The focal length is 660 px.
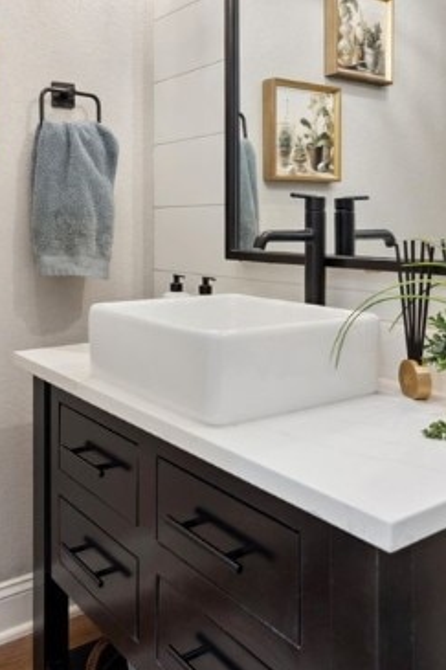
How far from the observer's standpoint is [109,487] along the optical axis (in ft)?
4.30

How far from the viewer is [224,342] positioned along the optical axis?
3.33 feet

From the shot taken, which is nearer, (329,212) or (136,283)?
(329,212)

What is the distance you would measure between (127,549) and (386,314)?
2.18 ft

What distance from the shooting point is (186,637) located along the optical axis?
1154 mm

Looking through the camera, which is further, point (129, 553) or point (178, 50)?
point (178, 50)

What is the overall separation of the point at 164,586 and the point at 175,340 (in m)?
0.41

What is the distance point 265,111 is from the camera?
1.57m

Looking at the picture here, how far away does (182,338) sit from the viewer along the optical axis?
106 centimetres

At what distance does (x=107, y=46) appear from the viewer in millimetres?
1837

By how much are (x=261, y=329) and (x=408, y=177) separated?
1.58 feet

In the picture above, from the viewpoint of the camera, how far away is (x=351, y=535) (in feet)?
2.75

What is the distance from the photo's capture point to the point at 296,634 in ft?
3.09

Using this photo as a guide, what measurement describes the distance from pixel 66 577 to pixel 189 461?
0.60 m

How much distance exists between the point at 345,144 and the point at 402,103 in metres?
0.16

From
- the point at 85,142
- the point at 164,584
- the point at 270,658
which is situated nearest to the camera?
the point at 270,658

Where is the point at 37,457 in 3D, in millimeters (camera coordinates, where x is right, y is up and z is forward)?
(-427, -273, 1557)

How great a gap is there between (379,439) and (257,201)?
773mm

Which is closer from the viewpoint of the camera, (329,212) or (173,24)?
(329,212)

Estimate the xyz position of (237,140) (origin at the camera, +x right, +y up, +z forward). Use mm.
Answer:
(39, 497, 1655)

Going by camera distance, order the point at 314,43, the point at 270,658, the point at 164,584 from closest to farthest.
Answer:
the point at 270,658
the point at 164,584
the point at 314,43

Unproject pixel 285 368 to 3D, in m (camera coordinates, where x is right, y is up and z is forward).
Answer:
(0.09, -0.04, 1.12)

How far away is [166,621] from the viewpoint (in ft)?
3.93
